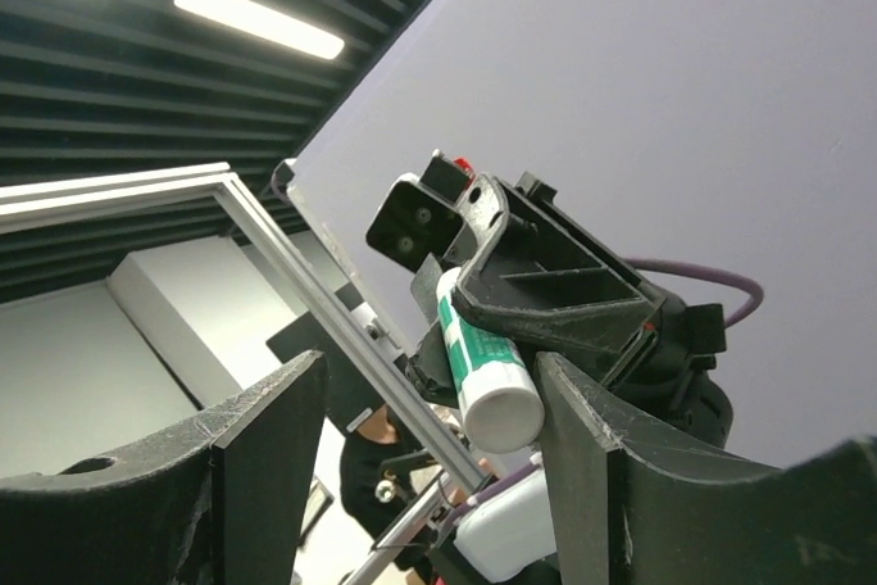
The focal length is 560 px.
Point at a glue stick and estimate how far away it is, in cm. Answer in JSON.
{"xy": [501, 408], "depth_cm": 13.0}
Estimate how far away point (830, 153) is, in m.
0.543
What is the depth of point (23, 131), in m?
2.246
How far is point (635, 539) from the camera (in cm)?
6.7
